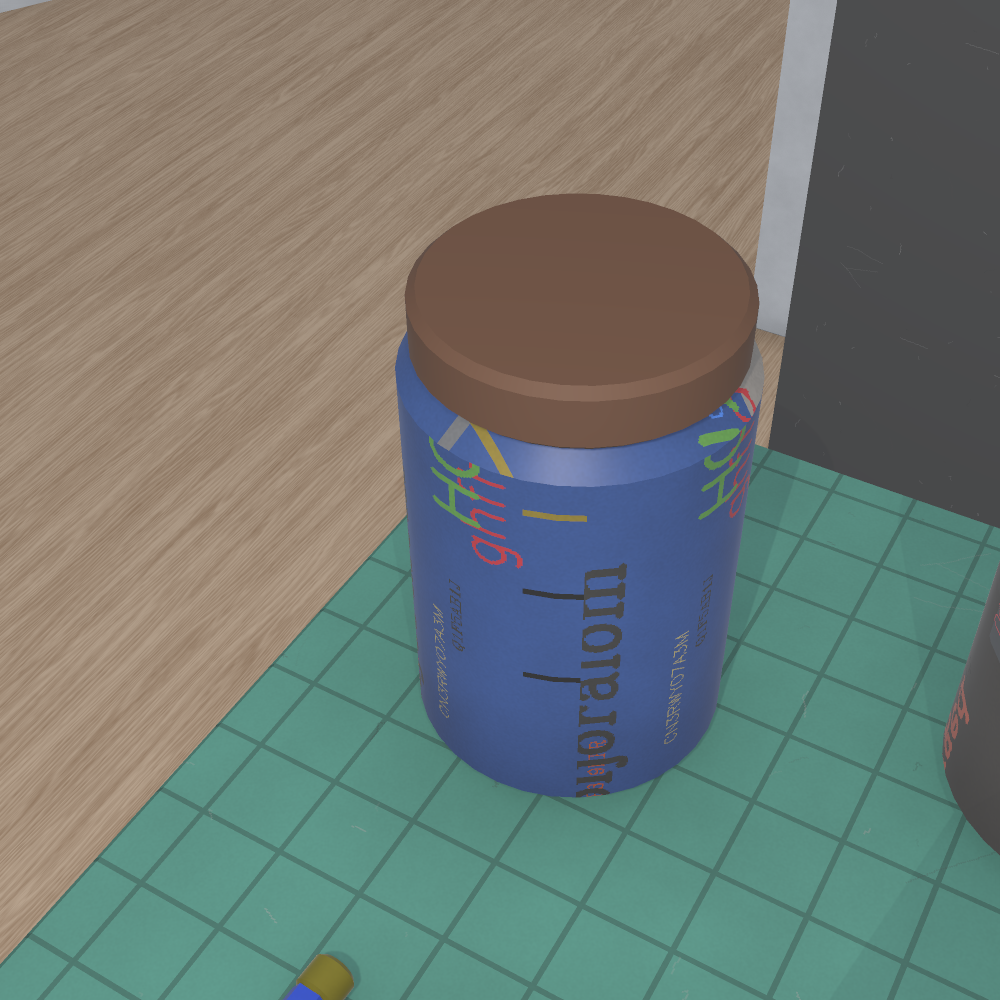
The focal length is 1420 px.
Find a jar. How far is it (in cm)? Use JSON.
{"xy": [576, 484], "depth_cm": 26.5}
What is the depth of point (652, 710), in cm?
31.7
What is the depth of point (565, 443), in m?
0.26
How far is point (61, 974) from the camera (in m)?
0.31
